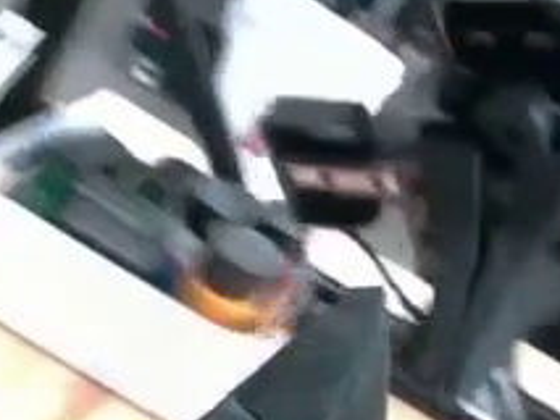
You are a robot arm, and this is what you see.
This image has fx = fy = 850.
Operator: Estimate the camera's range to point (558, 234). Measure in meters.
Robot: 0.249 m
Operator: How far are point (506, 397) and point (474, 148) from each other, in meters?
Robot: 0.457 m
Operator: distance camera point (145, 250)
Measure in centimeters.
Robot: 48.7 cm
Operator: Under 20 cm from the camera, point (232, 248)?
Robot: no
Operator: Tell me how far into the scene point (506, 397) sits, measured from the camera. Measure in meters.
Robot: 0.665 m
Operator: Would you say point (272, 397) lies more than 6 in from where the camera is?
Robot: no
